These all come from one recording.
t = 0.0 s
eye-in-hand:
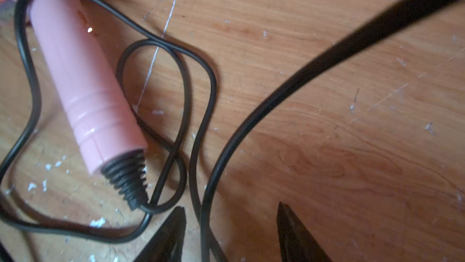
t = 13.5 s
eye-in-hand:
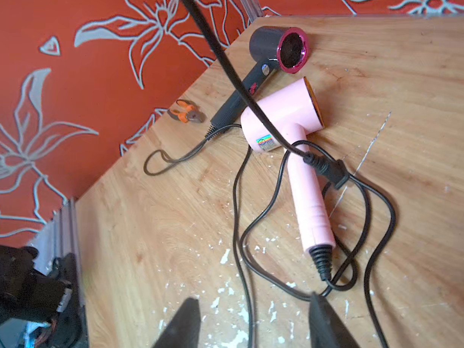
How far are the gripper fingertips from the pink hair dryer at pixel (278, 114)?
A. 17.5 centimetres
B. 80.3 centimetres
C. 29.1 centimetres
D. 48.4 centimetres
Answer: C
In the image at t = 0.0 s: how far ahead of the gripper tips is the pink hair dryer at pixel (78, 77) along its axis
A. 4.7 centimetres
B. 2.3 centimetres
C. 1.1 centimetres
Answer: A
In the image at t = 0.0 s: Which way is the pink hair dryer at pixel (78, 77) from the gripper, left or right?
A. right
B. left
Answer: B
